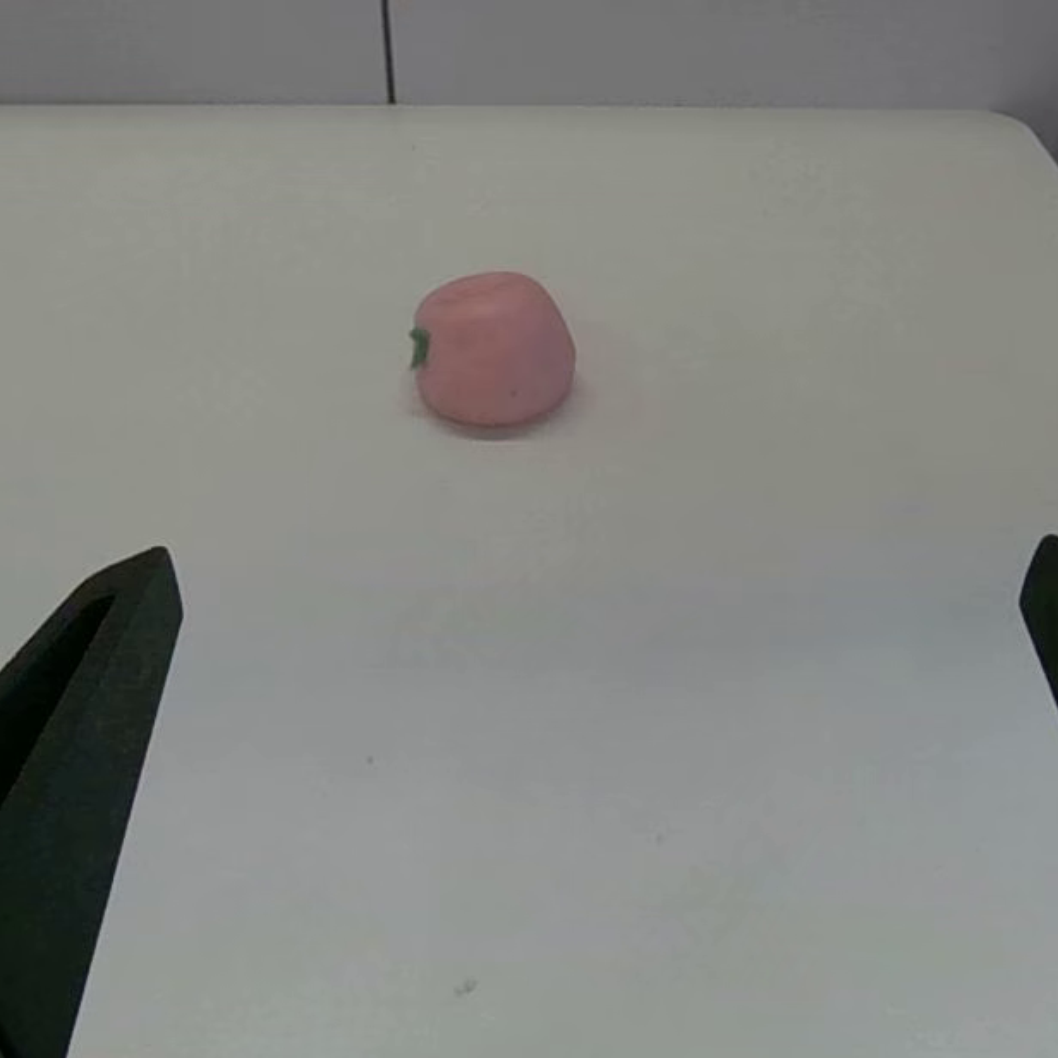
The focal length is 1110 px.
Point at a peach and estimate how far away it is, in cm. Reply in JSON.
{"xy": [495, 349], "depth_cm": 40.0}
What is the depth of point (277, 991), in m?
0.261
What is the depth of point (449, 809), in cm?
29.8
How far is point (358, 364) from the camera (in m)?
0.453
